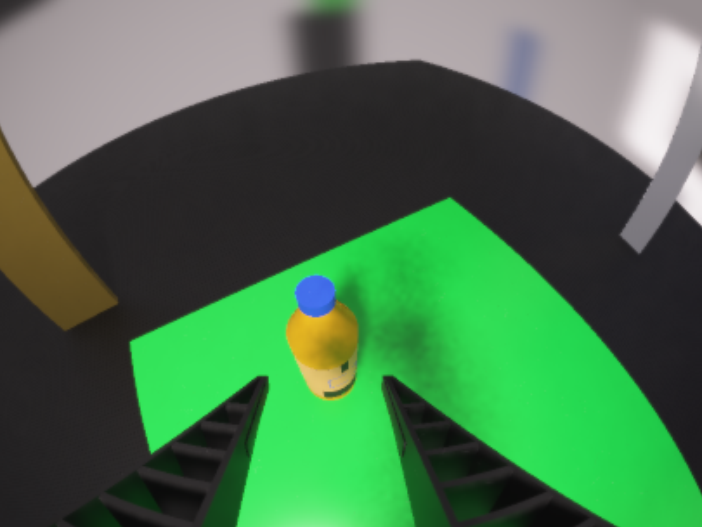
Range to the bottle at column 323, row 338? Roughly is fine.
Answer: The bottle at column 323, row 338 sits about 0.2 m away.
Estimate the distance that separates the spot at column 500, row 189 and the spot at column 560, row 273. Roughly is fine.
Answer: roughly 0.8 m
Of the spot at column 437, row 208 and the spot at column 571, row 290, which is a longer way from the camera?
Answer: The spot at column 571, row 290 lies farther out.
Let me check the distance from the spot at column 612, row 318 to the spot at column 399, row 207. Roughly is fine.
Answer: Around 1.4 m, point to point.
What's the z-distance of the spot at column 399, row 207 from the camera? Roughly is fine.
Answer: Roughly 1.7 m from the viewpoint.
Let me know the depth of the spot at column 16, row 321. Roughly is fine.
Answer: The camera is 1.1 m from the spot at column 16, row 321.
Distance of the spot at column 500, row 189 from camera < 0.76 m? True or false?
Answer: False
